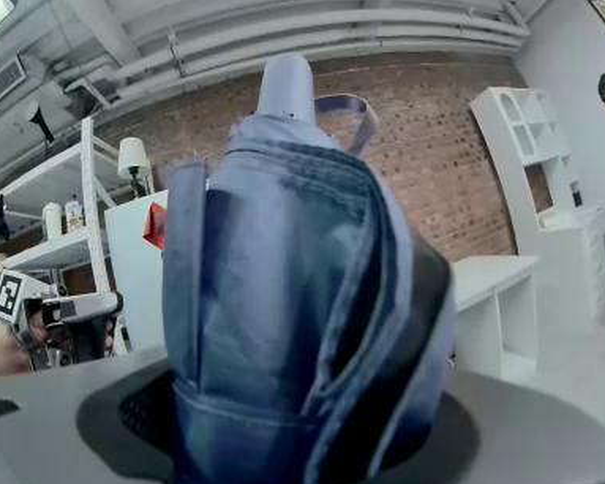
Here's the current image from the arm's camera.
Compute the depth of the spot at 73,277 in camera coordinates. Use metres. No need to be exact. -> 1.32 metres
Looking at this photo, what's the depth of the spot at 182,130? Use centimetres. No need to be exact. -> 148 centimetres
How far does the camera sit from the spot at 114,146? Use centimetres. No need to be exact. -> 143 centimetres
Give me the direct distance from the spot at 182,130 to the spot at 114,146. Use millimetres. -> 600 millimetres
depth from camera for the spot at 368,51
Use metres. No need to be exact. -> 1.64 metres
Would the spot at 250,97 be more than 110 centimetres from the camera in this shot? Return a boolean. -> true
